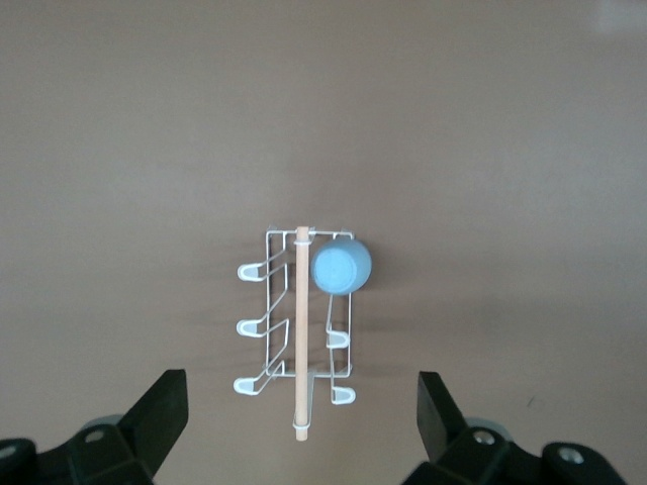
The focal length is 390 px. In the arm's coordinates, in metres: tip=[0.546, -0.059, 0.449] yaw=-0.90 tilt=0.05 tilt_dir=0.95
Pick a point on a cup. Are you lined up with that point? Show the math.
Cup: pixel (340, 268)
Spot straight below the gripper: (321, 289)
Gap right in the picture ≈ 0.021 m
Gap up in the picture ≈ 0.025 m
Picture right, in the arm's axes = (cos(yaw), sin(yaw)) = (cos(-0.90), sin(-0.90)) = (0.622, -0.783)
Picture up, in the arm's axes = (-sin(yaw), cos(yaw)) = (0.783, 0.622)
Move = gap right * picture right + gap up * picture up = 0.021 * (0.622, -0.783) + 0.025 * (0.783, 0.622) = (0.033, -0.001) m
Target = tip + move = (0.546, -0.059) + (0.033, -0.001) = (0.579, -0.060) m
Length of the move = sqrt(0.033^2 + (-0.001)^2) = 0.033 m
Lined up (within 0.02 m)? 0.033 >= 0.02, so no
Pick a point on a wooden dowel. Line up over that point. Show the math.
Wooden dowel: pixel (301, 231)
Spot straight below the gripper: (321, 289)
Gap right in the picture ≈ -0.021 m
Gap up in the picture ≈ 0.068 m
Picture right, in the arm's axes = (cos(yaw), sin(yaw)) = (cos(-0.90), sin(-0.90)) = (0.622, -0.783)
Picture up, in the arm's axes = (-sin(yaw), cos(yaw)) = (0.783, 0.622)
Move = gap right * picture right + gap up * picture up = -0.021 * (0.622, -0.783) + 0.068 * (0.783, 0.622) = (0.040, 0.059) m
Target = tip + move = (0.546, -0.059) + (0.040, 0.059) = (0.586, 0.000) m
Length of the move = sqrt(0.040^2 + 0.059^2) = 0.071 m
Lined up before moving (within 0.02 m)? 0.071 >= 0.02, so no
